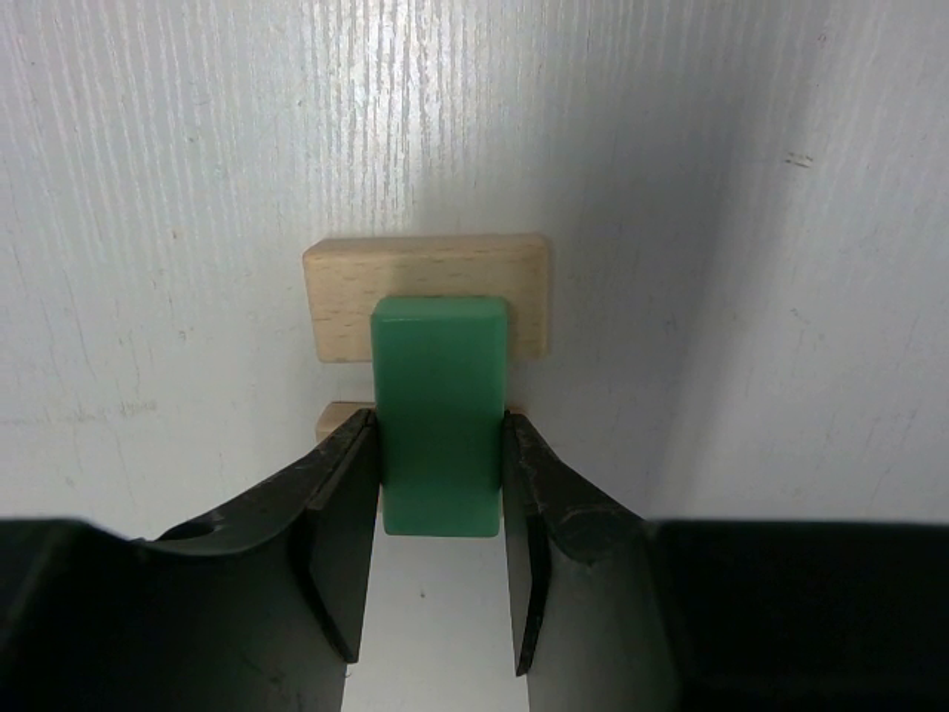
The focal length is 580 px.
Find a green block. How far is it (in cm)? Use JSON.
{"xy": [439, 347], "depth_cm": 13.2}
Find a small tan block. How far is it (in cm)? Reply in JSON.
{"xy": [350, 273], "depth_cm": 14.2}
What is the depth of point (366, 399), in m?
0.17
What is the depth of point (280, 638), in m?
0.07
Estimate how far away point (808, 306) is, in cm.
15.2
